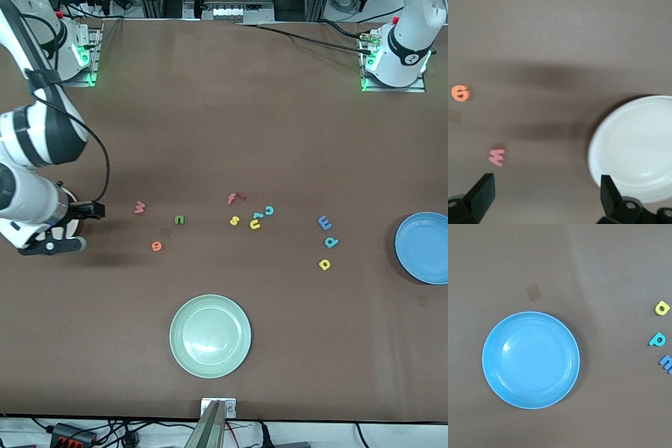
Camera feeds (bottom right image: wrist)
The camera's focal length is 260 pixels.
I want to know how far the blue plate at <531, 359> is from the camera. Approx. 55.0 cm
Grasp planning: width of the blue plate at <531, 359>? Approx. 19.9 cm
